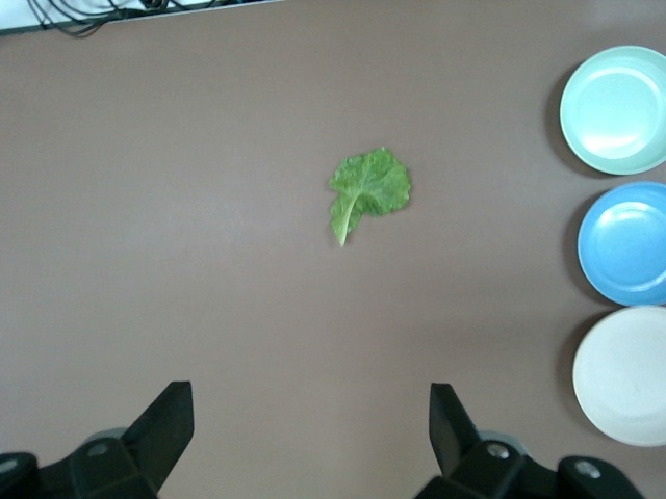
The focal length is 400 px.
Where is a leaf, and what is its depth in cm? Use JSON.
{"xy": [370, 182], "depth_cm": 66.6}
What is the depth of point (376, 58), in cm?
67.1
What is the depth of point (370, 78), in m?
0.672
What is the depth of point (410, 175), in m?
0.674
